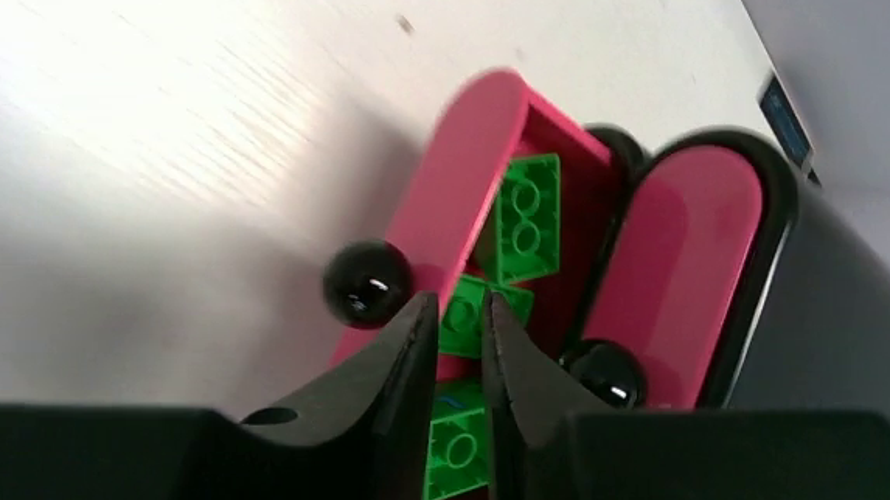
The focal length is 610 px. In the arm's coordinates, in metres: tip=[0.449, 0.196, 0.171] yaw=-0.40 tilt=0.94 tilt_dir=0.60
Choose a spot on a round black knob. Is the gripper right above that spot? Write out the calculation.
Round black knob: pixel (368, 278)
Where the gripper would land: (358, 268)
Gap right in the image ≈ 0.002 m
Gap up in the image ≈ -0.003 m
Image right, in the arm's axes = (cos(yaw), sin(yaw)) = (cos(-0.40), sin(-0.40)) = (0.921, -0.389)
Image up, in the arm's axes = (-sin(yaw), cos(yaw)) = (0.389, 0.921)
Move = gap right × image right + gap up × image up = 0.002 × (0.921, -0.389) + (-0.003) × (0.389, 0.921) = (0.001, -0.004) m
Goal = tip + move = (0.449, 0.196) + (0.001, -0.004) = (0.450, 0.192) m
Distance to move = √(0.001² + (-0.004)²) = 0.004 m
Lined up (within 0.02 m)? 0.004 < 0.02, so yes
